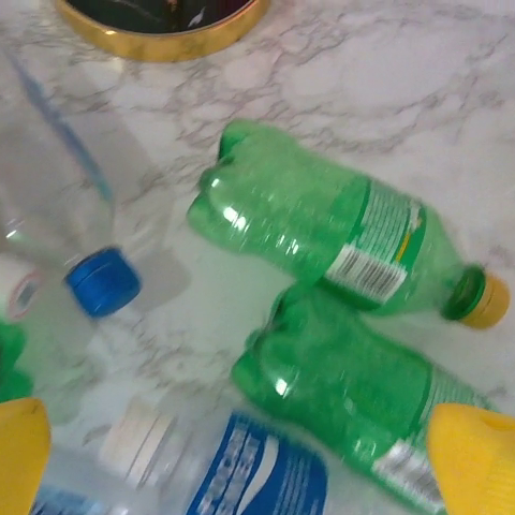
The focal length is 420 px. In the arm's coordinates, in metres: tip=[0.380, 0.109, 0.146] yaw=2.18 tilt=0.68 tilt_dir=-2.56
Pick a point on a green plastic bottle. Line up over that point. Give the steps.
Green plastic bottle: at (323, 231)
Where the gripper would land: (234, 391)
Offset right in the image ≈ 0.037 m
Offset up in the image ≈ 0.069 m
Image right, in the arm's axes = (cos(yaw), sin(yaw)) = (cos(2.18), sin(2.18)) = (-0.572, 0.820)
Image up, in the arm's axes = (-sin(yaw), cos(yaw)) = (-0.820, -0.572)
Move = offset right × image right + offset up × image up = 0.037 × (-0.572, 0.820) + 0.069 × (-0.820, -0.572) = (-0.078, -0.009) m
New position = tip + move = (0.380, 0.109) + (-0.078, -0.009) = (0.302, 0.100) m
Length of the move = √((-0.078)² + (-0.009)²) = 0.079 m
Lined up to begin with (within 0.02 m)? 0.079 ≥ 0.02, so no
